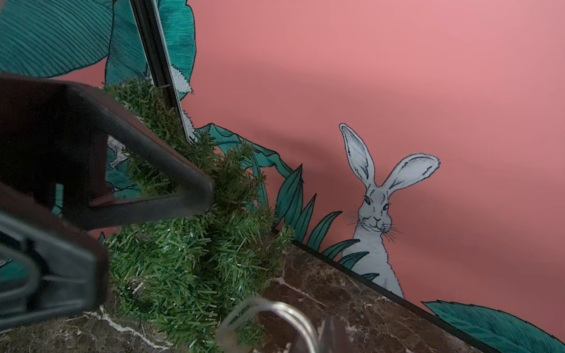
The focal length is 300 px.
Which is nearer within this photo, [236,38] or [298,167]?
[236,38]

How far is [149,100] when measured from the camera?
0.299m

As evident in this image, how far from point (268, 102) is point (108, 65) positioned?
1.114 feet

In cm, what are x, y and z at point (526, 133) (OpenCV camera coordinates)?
(29.5, -4.8, 33.1)

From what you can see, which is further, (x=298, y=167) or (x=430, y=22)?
(x=298, y=167)

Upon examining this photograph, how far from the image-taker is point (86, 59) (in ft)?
2.005

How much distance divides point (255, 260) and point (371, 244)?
296mm

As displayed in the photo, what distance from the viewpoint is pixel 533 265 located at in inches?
15.45

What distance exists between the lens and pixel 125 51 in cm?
65.8

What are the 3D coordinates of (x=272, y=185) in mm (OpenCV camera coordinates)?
(-17, 18, 679)

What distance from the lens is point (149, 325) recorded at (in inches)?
22.21

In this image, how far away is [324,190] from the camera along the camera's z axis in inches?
23.12

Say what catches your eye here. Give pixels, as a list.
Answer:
- string light [236, 323]

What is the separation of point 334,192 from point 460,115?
0.860ft

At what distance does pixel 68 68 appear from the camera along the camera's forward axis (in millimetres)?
595

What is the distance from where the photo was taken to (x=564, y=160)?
0.317 meters

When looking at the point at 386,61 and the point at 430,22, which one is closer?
the point at 430,22

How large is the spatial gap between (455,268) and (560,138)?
248mm
